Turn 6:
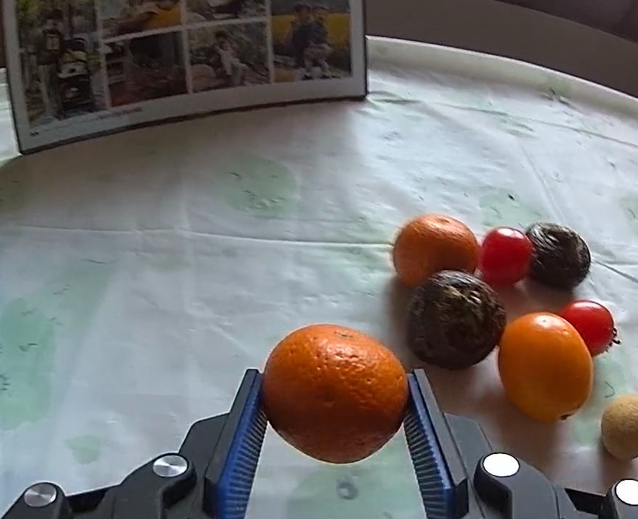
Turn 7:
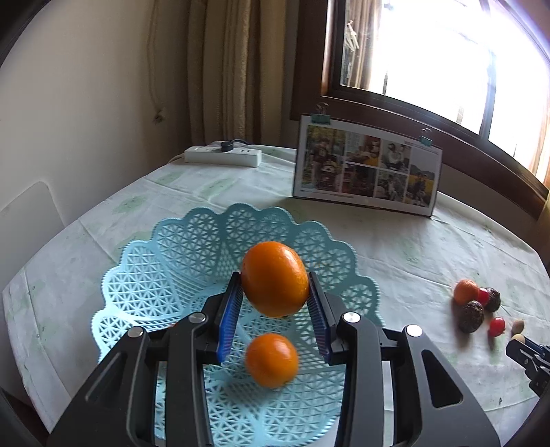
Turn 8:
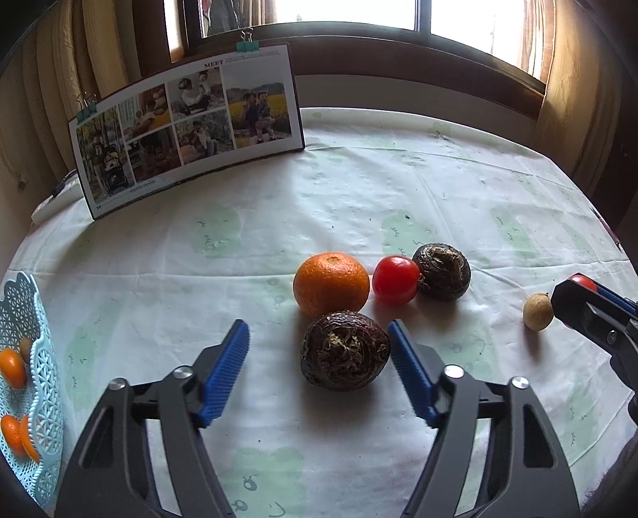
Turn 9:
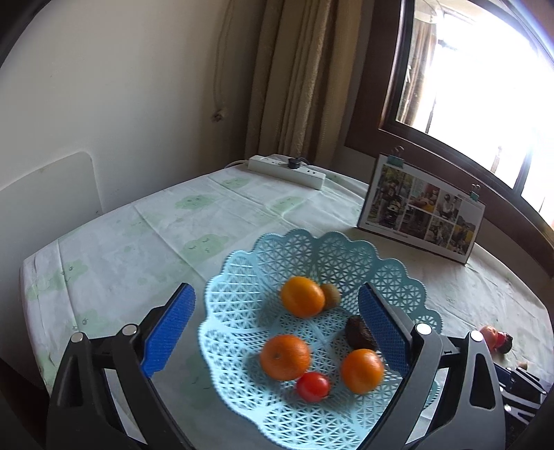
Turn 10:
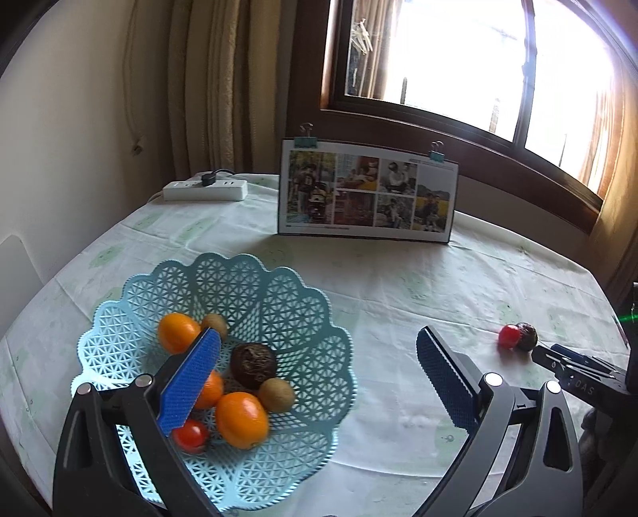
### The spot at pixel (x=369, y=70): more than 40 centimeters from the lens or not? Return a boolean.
true

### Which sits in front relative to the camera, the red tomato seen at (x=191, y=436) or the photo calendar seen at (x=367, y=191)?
red tomato

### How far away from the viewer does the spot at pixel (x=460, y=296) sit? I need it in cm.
28.1

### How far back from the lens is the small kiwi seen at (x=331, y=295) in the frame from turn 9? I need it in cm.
20.3

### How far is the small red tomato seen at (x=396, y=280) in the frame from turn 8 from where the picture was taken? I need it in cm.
12.9

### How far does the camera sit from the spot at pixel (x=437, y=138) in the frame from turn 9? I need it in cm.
63.1

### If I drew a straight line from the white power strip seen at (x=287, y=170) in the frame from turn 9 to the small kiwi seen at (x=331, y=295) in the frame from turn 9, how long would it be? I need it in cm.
34.2

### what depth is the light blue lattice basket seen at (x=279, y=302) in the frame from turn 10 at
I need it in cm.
21.4

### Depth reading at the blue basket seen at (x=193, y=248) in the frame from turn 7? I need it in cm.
20.6

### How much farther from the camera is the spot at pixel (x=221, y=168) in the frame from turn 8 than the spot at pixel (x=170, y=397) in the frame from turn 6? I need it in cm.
9.8

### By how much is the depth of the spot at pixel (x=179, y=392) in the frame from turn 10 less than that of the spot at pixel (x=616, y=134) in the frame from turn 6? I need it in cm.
30.3

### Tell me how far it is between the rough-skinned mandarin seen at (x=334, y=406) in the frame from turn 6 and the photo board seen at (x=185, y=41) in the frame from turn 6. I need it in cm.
30.0

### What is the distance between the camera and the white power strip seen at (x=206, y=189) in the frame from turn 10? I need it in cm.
43.6

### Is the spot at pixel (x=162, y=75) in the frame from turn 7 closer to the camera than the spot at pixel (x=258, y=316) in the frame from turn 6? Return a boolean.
false

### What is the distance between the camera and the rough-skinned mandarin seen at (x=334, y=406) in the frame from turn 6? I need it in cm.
9.8

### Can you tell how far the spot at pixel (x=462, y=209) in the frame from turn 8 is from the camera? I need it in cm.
19.9

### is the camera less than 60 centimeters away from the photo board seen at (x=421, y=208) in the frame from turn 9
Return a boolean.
true

